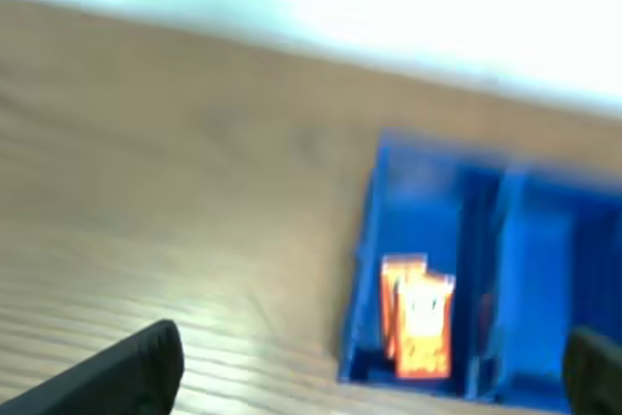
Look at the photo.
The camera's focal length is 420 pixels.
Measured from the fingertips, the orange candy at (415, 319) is 0.217 m away.
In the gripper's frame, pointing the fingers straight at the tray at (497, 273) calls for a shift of 0.082 m right and 0.106 m down.
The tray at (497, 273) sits 0.220 m from the gripper's fingertips.
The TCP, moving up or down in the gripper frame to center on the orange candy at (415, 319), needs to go 0.140 m down.
